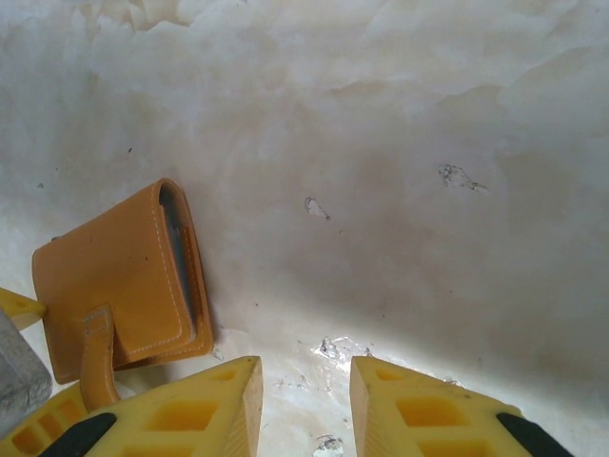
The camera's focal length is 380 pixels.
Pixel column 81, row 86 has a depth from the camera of 20 cm.
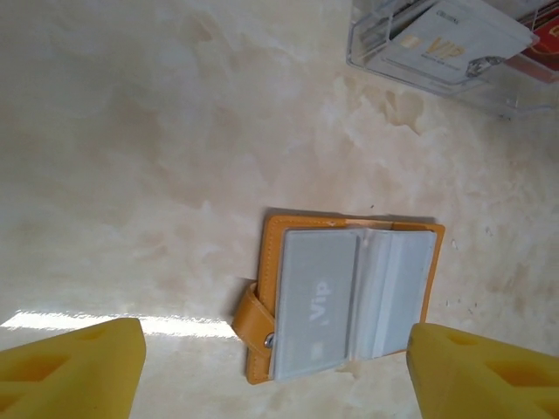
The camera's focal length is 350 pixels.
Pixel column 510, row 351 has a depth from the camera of 7 cm.
